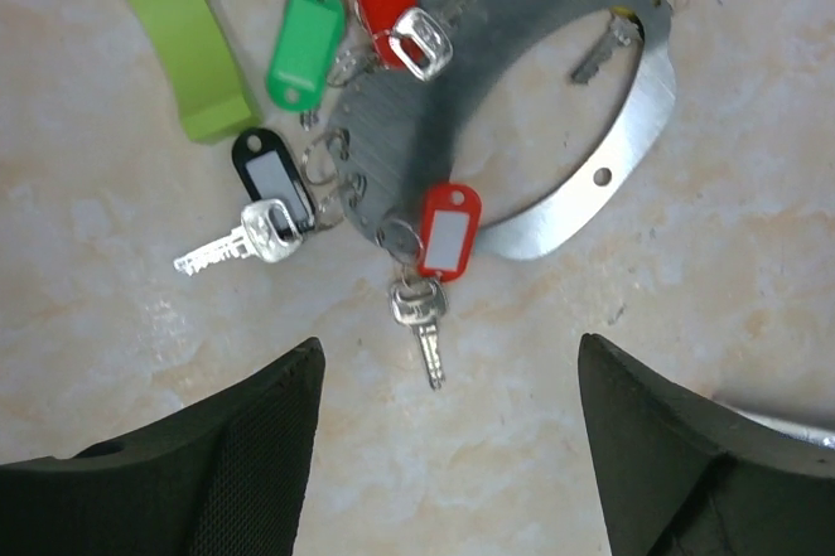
With y measured upward from the image's bottom edge, which of the green tag near column 313, row 24 or the red tag near column 450, row 204 comes first when sorting by y descending?
the green tag
A crop window starts centred on the image; to move it farther from the metal key near column 621, row 34, should it slide right or left?
left
After turning the picture upside down, would the green tag near column 313, row 24 end up nearer the top edge than the red tag near column 450, row 204?
no
After releasing the red tag near column 450, row 204, which way in the camera image should the wrist move to get to the green tag near column 313, row 24, right or left?
left
Should a gripper that must stay clear of the green tag near column 313, row 24 avoid moving right from the red tag near column 450, row 204, as seen by the camera?
no
